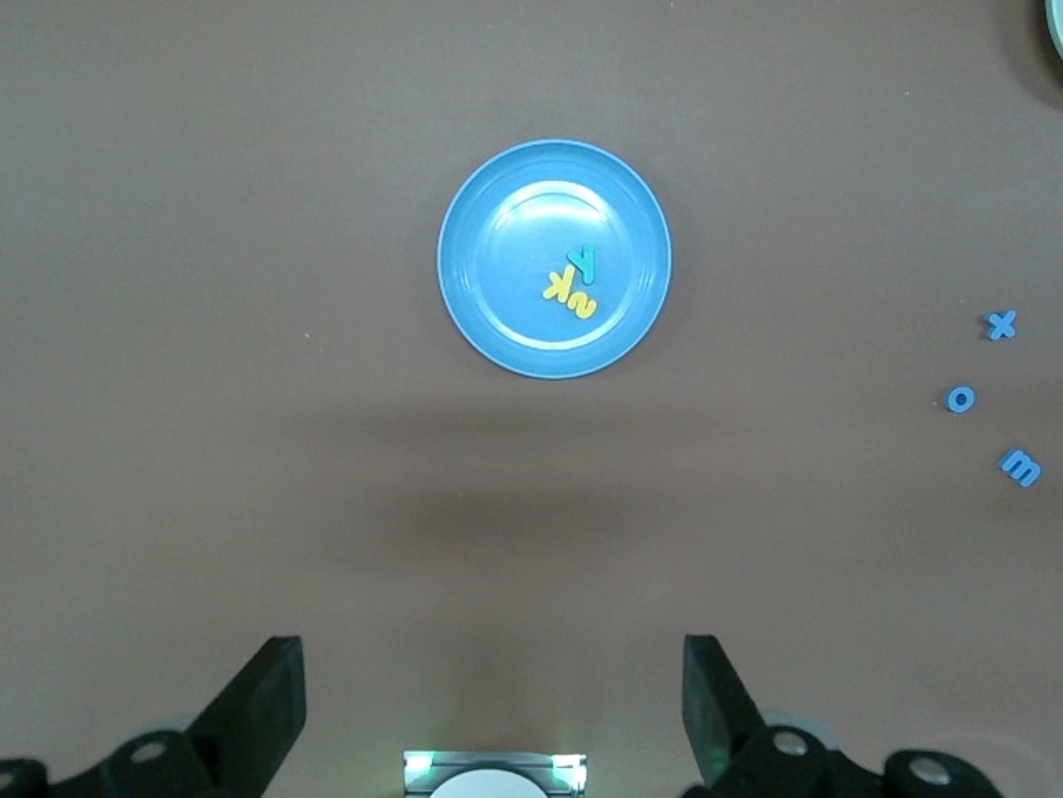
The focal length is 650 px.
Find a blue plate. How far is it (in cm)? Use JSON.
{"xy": [555, 245], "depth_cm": 55.7}
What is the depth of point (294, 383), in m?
0.589
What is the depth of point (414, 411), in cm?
59.7
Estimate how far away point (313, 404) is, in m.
0.594
